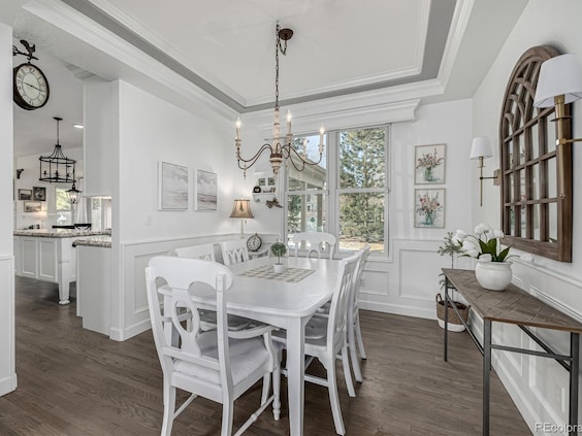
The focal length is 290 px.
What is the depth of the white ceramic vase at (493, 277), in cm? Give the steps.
Edge pixels: (475, 275), (512, 275)
Real size ≈ 22.4 cm
Size in the image = 512 - 475 = 37 px
Depth = focal length × real size / size in the image = 290 × 22.4 / 37 = 175.6 cm
